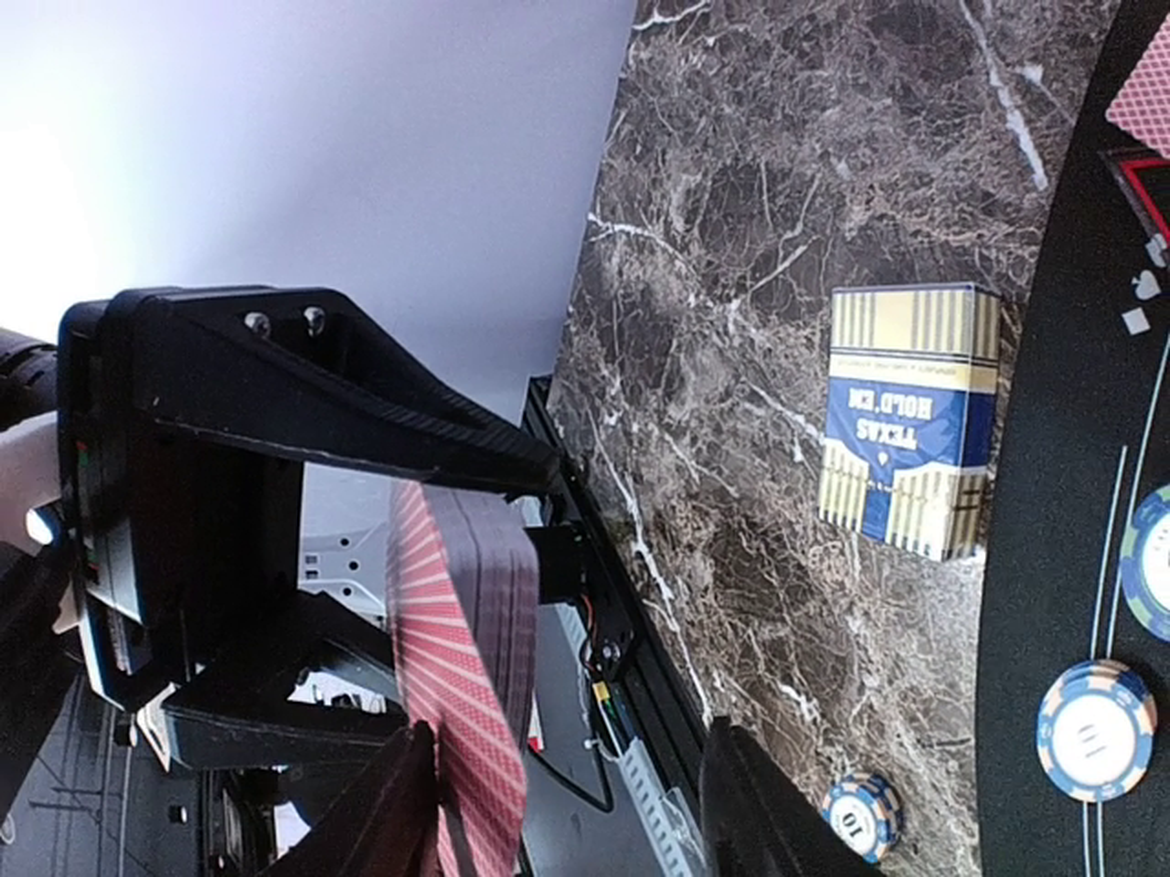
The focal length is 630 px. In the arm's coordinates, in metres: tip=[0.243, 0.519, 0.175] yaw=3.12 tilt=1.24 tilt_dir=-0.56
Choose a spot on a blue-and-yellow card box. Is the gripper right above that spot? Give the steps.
Blue-and-yellow card box: pixel (916, 348)
Spot straight below the gripper: (1042, 615)
Offset right in the picture ≈ -0.038 m
Offset up in the picture ≈ 0.087 m
Picture right, in the arm's axes = (cos(yaw), sin(yaw)) = (cos(3.12), sin(3.12)) = (-1.000, 0.022)
Picture up, in the arm's axes = (-sin(yaw), cos(yaw)) = (-0.022, -1.000)
Move = offset right × picture right + offset up × picture up = -0.038 × (-1.000, 0.022) + 0.087 × (-0.022, -1.000) = (0.036, -0.088) m
New position = tip + move = (0.243, 0.519) + (0.036, -0.088) = (0.279, 0.431) m
Distance to move = √(0.036² + (-0.088)²) = 0.095 m
Lined up (within 0.02 m)? 0.095 ≥ 0.02, so no
